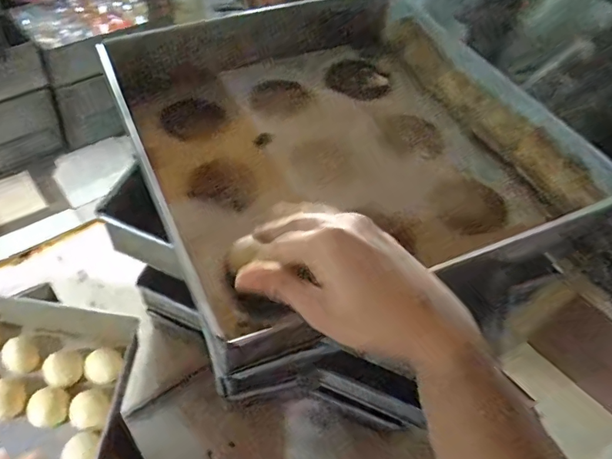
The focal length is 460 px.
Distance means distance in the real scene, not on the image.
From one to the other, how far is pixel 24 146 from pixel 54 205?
359 millimetres

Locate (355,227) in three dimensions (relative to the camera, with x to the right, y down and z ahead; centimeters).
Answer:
(3.2, -0.1, 32.4)

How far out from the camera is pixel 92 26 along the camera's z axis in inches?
86.66

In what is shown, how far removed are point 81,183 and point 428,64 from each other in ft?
6.439

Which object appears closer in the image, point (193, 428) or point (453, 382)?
point (453, 382)

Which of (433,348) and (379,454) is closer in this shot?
(433,348)

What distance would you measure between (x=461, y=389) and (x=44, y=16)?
8.405 ft

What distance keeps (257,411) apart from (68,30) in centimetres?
220.5

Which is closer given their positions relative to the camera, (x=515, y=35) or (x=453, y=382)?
(x=453, y=382)

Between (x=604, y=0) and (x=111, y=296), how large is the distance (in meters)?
1.810

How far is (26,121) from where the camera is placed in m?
2.073

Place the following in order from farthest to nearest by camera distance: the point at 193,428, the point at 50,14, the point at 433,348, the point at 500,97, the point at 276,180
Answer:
the point at 50,14, the point at 193,428, the point at 500,97, the point at 276,180, the point at 433,348

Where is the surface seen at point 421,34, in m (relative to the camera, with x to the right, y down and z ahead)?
(0.152, -0.264, 0.665)

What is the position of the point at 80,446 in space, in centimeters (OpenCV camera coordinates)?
(-26.9, 26.0, 51.4)

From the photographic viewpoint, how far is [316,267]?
1.030ft

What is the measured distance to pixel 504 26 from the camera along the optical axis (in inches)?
79.64

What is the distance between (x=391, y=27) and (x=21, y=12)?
2180 mm

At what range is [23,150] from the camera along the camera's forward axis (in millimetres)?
2110

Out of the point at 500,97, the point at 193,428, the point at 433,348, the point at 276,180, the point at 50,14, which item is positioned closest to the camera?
the point at 433,348

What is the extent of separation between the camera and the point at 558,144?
1.668 feet

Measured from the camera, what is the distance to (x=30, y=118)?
2088 millimetres

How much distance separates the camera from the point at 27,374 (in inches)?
22.37

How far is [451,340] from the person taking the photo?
1.011 feet
